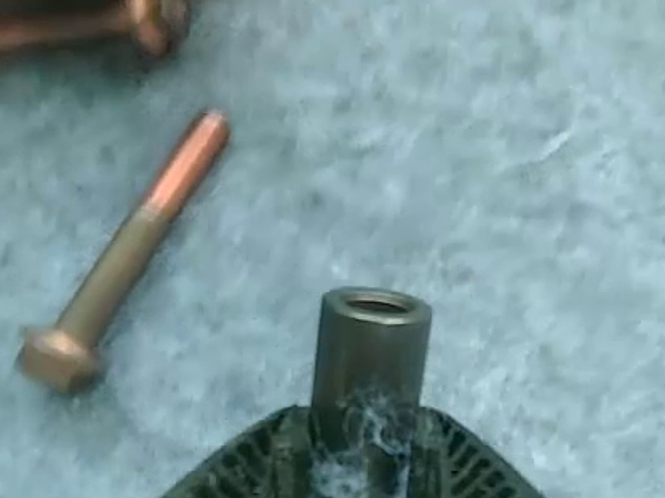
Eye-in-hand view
direct distance the held sleeve near 368,372–the surface at 537,385: 68 millimetres
which farther the surface at 553,484 or the held sleeve near 368,372: the surface at 553,484
point-to-point distance the surface at 648,117–the surface at 640,454: 79 millimetres
measured depth of the surface at 640,454: 155 millimetres
the surface at 31,59 camera range: 198 millimetres
the surface at 331,387 → the surface at 601,398 length: 79 millimetres
